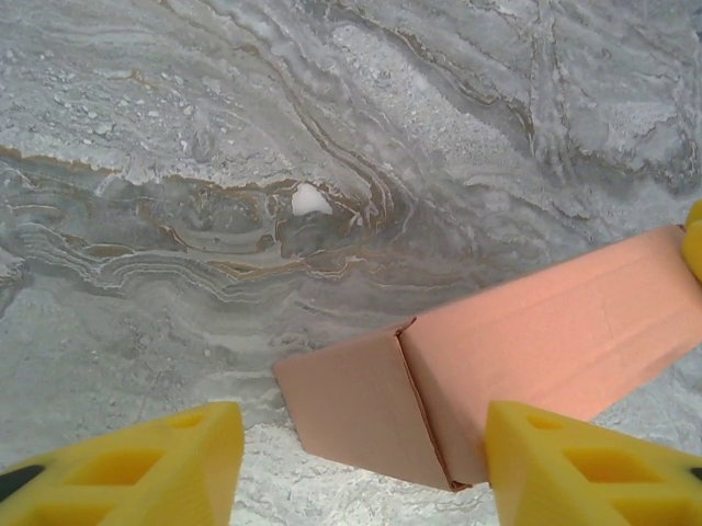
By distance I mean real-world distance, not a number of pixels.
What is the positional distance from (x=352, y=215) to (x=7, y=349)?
156mm

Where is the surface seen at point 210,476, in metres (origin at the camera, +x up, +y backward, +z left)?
(-0.038, -0.076, 0.026)

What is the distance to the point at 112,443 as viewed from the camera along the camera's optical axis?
71 mm

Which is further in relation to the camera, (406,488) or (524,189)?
(524,189)

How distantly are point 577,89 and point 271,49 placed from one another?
278mm

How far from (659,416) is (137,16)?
400 mm

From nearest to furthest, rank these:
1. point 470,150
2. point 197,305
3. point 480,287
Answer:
point 197,305
point 480,287
point 470,150

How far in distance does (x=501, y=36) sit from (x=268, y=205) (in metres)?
0.26

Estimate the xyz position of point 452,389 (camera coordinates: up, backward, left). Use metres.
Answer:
(-0.030, -0.102, -0.023)

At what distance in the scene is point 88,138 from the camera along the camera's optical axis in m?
0.18

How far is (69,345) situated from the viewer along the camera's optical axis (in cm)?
15.8

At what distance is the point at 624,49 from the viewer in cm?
43.9

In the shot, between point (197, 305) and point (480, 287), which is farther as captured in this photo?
point (480, 287)

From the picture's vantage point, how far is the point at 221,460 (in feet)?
0.27

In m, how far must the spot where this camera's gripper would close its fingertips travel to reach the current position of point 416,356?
0.02

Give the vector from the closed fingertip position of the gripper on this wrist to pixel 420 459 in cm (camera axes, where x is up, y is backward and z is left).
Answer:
(-1.6, -1.9, -1.5)

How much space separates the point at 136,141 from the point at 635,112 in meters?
0.44

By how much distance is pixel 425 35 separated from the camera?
0.990ft

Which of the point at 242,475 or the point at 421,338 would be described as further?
the point at 242,475

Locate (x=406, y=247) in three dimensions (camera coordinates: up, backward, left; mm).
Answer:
(9, -240, -28)

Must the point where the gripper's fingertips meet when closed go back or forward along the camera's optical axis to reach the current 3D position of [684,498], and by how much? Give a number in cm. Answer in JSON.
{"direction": "back", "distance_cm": 3.7}

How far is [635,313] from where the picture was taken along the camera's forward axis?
0.14m

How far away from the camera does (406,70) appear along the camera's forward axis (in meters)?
0.28

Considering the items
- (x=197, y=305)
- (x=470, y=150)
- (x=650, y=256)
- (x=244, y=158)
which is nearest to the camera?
(x=650, y=256)

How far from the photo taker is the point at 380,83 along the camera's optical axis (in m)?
0.27

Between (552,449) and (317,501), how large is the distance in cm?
14.2

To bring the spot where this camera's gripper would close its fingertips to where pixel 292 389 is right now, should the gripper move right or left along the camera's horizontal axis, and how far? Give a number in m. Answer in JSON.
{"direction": "left", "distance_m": 0.027}
